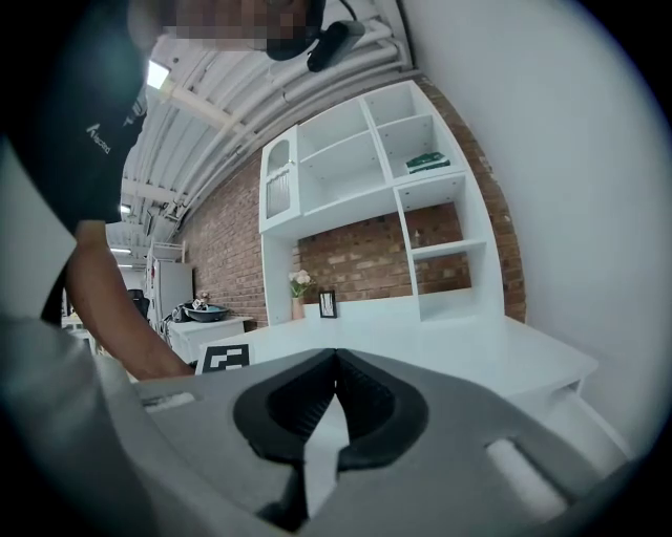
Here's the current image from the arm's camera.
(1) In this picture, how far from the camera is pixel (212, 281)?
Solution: 175.0cm.
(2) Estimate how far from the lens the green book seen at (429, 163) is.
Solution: 49.2cm.
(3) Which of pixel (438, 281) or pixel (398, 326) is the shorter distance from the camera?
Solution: Pixel (398, 326).
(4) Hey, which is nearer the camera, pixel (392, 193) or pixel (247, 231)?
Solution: Pixel (392, 193).
